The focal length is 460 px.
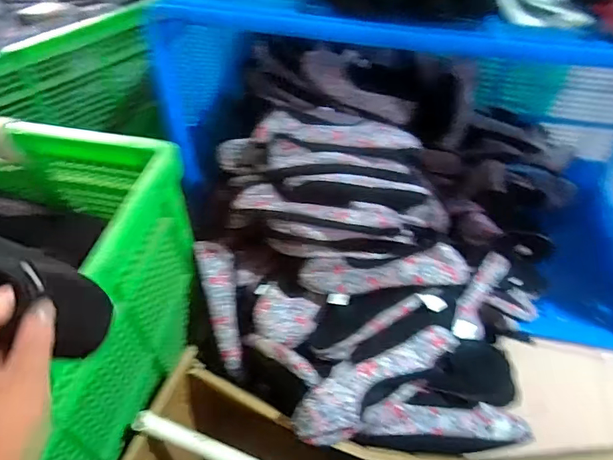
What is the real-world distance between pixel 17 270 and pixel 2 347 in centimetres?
5.4

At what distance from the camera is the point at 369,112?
1.038 meters

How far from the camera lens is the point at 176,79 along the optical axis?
80.5 cm

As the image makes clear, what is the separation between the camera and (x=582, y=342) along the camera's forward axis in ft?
3.445

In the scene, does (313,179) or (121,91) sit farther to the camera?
(121,91)

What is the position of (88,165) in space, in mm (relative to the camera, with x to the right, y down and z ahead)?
(-342, -102, 726)

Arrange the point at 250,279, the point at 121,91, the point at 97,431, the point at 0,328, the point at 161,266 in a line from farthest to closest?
the point at 121,91
the point at 250,279
the point at 161,266
the point at 97,431
the point at 0,328

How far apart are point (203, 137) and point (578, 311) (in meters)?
1.019

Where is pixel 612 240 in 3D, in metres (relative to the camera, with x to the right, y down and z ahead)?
(0.740, 0.025, 1.121)

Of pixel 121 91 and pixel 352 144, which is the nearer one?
pixel 352 144

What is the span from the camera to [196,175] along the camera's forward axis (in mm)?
927

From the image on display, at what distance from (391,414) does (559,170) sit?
87.3 cm

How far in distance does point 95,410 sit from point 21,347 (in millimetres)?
310

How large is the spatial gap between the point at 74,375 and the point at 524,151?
1050mm

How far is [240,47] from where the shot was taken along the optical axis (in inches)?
39.14

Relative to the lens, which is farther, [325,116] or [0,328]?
[325,116]

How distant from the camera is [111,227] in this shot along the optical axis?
0.563 metres

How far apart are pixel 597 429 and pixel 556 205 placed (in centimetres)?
55.2

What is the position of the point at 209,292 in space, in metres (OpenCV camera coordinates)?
(-0.164, 0.106, 0.782)

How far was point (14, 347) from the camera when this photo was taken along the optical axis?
30.1 cm

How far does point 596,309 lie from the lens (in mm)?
1154

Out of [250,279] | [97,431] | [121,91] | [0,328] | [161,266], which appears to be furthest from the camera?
[121,91]

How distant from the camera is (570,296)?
1.204 meters
